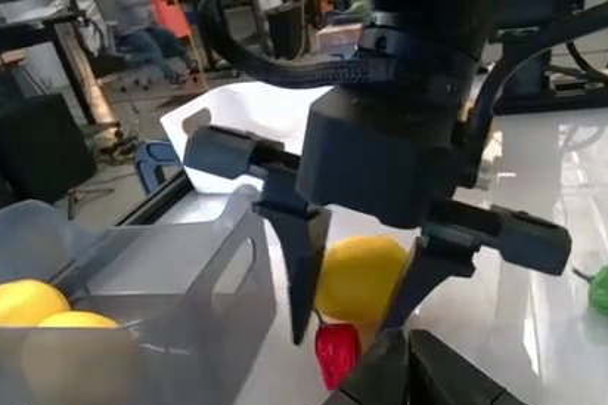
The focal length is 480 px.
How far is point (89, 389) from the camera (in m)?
0.225
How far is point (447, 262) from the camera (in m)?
0.213
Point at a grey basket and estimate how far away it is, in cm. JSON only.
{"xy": [142, 379], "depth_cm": 21.6}
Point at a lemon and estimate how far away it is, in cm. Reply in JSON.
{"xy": [365, 260], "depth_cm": 26.3}
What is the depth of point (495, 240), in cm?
20.5
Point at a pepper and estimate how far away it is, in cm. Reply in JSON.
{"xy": [338, 349], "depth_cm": 24.7}
